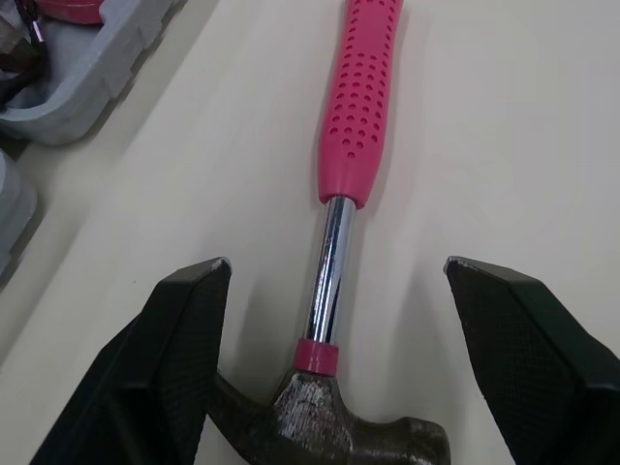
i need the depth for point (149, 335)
63 mm
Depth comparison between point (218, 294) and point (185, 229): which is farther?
Point (185, 229)
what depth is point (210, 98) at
143 mm
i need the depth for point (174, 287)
74 mm
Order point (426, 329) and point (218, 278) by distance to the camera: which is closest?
Point (218, 278)
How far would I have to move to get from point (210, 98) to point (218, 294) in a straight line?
85 mm
